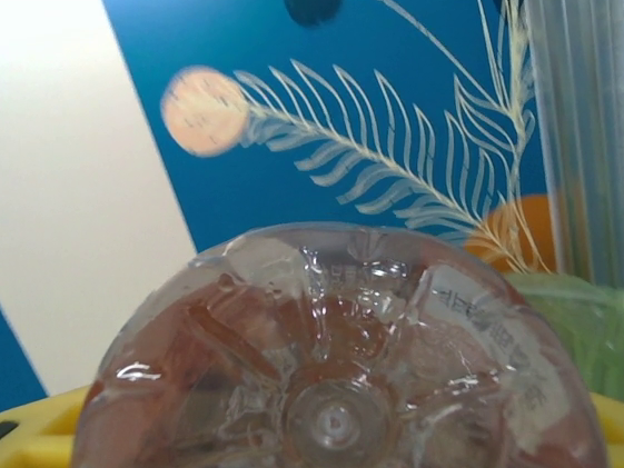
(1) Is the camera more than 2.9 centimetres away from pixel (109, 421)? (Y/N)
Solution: Y
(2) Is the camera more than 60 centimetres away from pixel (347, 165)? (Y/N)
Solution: N
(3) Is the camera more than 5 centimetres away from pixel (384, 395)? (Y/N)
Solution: Y
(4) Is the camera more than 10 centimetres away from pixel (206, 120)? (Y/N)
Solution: Y
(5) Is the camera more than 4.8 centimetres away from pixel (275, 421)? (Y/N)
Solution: Y
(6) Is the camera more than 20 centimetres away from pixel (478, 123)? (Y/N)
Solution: Y
